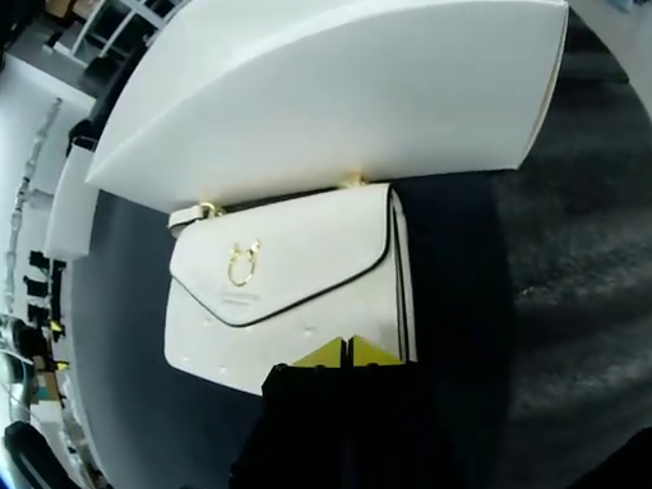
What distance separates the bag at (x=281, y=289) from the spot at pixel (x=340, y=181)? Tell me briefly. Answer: About 104 mm apart.
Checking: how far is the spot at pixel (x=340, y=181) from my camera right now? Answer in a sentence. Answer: I'd say 211 mm.
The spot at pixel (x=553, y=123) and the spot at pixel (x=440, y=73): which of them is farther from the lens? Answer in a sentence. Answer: That's the spot at pixel (x=553, y=123).
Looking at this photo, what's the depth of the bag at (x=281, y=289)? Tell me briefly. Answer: Maybe 149 mm.
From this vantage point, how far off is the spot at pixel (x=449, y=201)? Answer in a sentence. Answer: I'd estimate 176 mm.
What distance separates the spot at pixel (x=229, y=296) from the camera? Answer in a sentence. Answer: That's 164 mm.
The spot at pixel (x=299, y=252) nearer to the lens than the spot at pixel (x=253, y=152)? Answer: Yep
